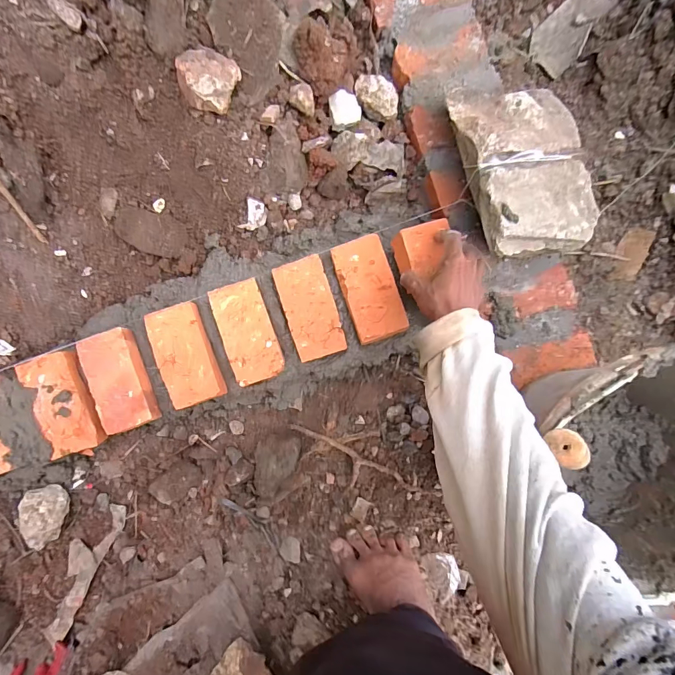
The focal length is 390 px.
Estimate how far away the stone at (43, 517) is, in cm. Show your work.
Edge pixels: (38, 488), (38, 551)
Real size ≈ 10.9 cm
Apparent size = 551 − 488 = 63 px
Depth = focal length × real size / apparent size = 390 × 10.9 / 63 = 67.5 cm
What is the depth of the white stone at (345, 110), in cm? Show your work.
Edge pixels: (343, 89), (343, 130)
Real size ≈ 6.3 cm
Apparent size = 130 − 89 = 41 px
Depth = focal length × real size / apparent size = 390 × 6.3 / 41 = 59.9 cm
